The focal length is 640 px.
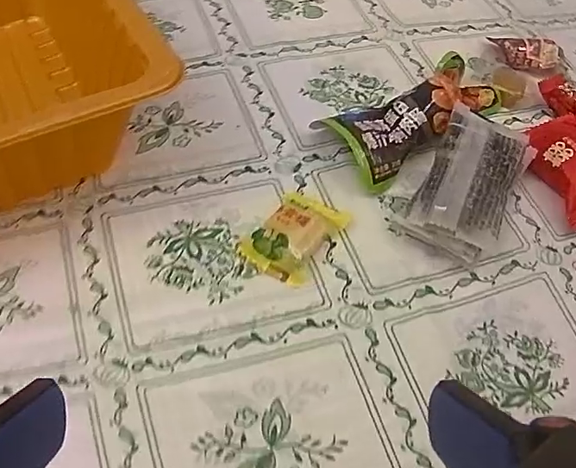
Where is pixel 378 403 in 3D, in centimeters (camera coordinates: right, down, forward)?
(3.5, 6.4, 23.8)

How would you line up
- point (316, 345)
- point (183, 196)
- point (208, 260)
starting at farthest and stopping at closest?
point (183, 196) → point (208, 260) → point (316, 345)

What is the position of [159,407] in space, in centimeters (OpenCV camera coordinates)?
(-4.7, 6.5, 23.1)

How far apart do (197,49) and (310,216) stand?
14.8cm

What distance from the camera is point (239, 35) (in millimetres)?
377

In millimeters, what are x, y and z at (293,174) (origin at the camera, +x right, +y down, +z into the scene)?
(3, -29, 309)

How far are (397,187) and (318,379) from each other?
110 mm

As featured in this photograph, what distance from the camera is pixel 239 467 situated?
219 millimetres

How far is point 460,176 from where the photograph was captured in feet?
0.938

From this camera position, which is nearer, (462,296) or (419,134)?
(462,296)

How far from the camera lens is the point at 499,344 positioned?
257 mm

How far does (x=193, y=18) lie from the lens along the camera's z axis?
0.386 m

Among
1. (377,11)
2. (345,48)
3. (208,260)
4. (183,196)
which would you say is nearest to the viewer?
(208,260)

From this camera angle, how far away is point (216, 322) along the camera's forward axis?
255 millimetres

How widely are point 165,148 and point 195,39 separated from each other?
0.095m

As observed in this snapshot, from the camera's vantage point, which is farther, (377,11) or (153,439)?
(377,11)

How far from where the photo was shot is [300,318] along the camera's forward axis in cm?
26.0

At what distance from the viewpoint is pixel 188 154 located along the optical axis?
0.313 meters

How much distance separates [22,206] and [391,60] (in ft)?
0.736

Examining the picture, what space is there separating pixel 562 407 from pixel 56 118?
231mm

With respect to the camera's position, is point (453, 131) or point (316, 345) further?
point (453, 131)

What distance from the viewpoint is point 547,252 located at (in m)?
0.288
